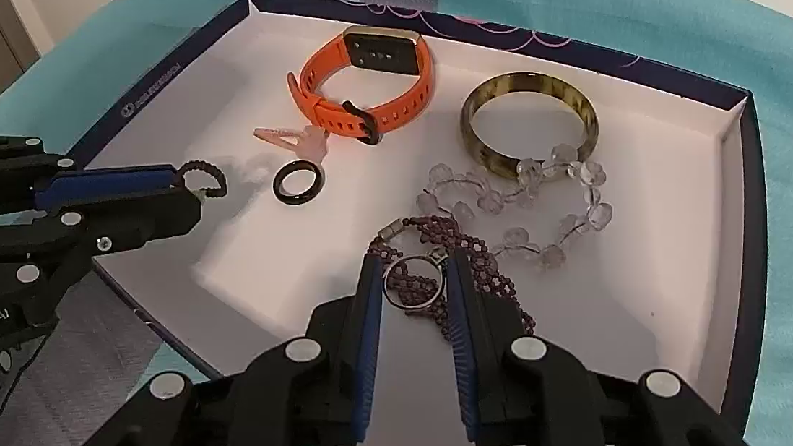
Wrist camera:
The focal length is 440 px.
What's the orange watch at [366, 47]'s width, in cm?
7
